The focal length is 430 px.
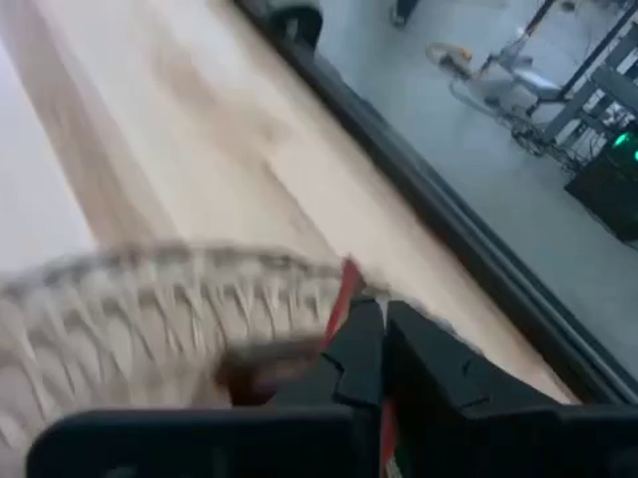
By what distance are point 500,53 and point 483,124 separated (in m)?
0.927

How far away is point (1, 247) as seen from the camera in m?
0.217

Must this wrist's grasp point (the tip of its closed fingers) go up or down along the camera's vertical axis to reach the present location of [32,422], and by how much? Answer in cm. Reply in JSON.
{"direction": "down", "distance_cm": 5.2}

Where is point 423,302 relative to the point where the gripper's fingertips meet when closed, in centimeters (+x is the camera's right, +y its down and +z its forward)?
(5.4, 2.3, 18.0)

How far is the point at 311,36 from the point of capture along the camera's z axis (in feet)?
1.584

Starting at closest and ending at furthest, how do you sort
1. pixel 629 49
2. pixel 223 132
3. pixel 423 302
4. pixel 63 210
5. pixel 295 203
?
pixel 63 210
pixel 423 302
pixel 295 203
pixel 223 132
pixel 629 49

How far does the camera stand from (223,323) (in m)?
0.226

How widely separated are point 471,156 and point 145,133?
224.7cm

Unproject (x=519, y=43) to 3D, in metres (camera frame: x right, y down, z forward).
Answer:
(1.487, -1.455, 3.121)

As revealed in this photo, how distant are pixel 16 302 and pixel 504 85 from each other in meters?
3.358

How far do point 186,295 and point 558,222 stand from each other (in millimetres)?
2347

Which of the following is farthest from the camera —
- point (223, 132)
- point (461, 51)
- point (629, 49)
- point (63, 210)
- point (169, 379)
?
point (461, 51)

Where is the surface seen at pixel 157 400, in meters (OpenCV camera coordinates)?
(-0.070, 0.071, 0.192)

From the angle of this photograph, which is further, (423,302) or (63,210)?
(423,302)

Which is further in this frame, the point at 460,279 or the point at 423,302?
the point at 460,279

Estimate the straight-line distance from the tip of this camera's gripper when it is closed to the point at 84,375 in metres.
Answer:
0.147

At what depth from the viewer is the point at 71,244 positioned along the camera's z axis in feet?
0.754

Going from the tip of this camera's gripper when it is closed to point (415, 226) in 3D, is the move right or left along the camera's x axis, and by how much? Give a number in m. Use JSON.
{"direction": "right", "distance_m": 0.060}

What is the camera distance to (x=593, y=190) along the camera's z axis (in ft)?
7.617

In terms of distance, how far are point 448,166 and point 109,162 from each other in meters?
2.068

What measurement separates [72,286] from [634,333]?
2207mm

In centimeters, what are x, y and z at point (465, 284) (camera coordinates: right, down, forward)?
(10.9, 3.4, 31.4)

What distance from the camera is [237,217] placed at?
28.2 cm

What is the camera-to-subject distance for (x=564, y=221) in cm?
220.0

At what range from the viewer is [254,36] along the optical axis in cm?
45.0

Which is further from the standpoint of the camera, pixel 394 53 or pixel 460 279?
pixel 394 53

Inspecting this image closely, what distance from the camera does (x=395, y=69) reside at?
105.27 inches
